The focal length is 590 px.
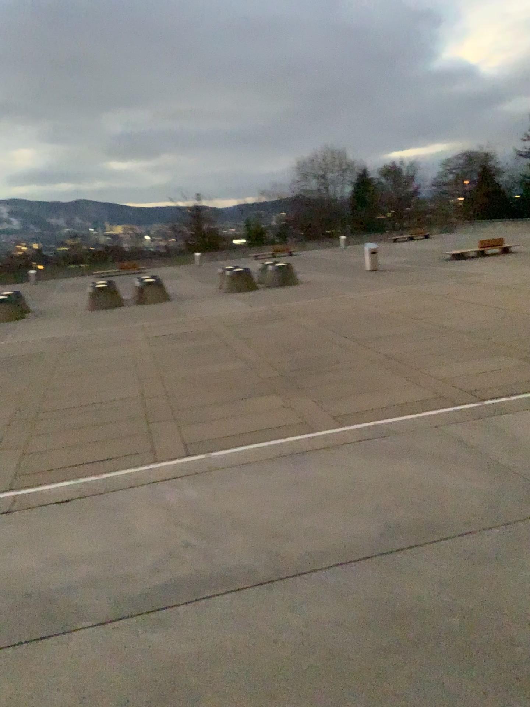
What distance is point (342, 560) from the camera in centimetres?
280

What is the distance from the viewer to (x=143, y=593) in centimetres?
270

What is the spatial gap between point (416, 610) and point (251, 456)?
2.02 meters

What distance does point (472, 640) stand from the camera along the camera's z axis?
2.20 metres

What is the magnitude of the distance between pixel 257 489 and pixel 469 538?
133cm

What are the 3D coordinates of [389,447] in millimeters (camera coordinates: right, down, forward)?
(882, 715, 4129)

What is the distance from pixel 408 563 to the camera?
271 centimetres

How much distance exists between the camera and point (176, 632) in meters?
2.41

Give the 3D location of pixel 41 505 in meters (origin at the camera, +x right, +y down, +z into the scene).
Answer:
(-1.42, 1.02, 3.75)

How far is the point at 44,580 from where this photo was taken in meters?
2.89

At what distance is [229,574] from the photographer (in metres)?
2.78

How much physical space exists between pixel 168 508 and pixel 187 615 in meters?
1.08

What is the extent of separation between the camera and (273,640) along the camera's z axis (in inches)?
91.0

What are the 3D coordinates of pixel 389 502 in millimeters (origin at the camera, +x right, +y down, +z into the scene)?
(708, 886, 3316)

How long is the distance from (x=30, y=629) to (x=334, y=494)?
1.76 meters

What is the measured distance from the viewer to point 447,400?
4.90m

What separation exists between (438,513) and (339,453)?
3.64ft
